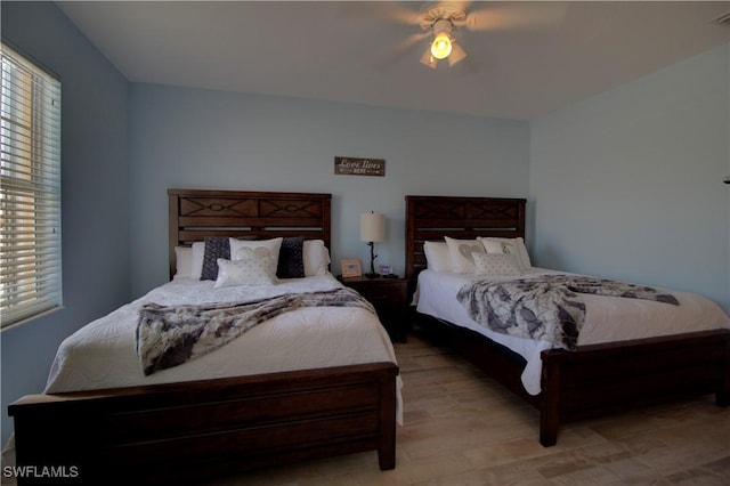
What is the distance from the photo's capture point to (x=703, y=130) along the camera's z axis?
8.41ft

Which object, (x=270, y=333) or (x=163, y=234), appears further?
(x=163, y=234)

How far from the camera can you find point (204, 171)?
3271 millimetres

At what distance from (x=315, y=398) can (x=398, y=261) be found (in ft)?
8.07

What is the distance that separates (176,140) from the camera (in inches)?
126

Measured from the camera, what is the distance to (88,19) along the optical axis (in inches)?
84.4

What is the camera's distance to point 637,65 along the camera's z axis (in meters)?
2.73

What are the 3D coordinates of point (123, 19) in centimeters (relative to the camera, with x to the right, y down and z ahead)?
(-157, -145, 215)

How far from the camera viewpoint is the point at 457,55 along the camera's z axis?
216 cm

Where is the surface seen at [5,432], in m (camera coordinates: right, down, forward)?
(-1.82, 0.96, 1.67)

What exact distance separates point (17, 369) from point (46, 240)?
0.74m

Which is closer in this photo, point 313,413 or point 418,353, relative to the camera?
point 313,413

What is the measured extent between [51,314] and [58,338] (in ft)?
0.54

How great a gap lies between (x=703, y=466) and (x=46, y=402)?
297 cm

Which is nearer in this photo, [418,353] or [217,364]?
[217,364]

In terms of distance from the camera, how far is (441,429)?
6.35 ft

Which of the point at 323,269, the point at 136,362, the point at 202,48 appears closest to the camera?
the point at 136,362

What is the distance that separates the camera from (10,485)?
1.47 meters

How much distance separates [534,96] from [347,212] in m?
2.26

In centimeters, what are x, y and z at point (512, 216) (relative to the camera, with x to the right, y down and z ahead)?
(183, -33, 409)

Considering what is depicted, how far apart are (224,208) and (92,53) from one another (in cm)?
148

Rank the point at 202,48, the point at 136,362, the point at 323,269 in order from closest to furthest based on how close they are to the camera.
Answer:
the point at 136,362
the point at 202,48
the point at 323,269

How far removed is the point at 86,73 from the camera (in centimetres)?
237
